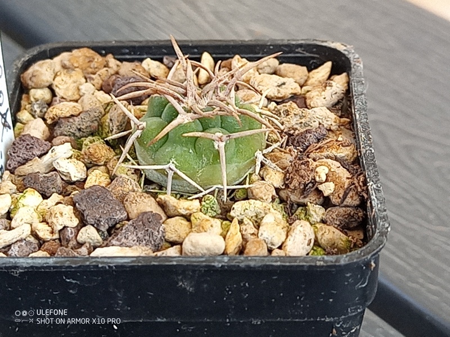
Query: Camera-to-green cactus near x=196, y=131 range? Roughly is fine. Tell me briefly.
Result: Around 18 centimetres.
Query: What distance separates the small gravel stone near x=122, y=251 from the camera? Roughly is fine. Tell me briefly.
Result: Roughly 17 centimetres from the viewpoint.
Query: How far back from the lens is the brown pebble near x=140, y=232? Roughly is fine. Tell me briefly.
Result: Looks like 17 centimetres.
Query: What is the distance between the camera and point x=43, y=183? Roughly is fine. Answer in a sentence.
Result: That's 18 centimetres.
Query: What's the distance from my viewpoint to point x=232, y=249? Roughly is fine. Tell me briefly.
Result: Roughly 17 centimetres.
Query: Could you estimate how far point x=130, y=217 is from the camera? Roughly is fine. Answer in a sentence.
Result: Its depth is about 18 centimetres.
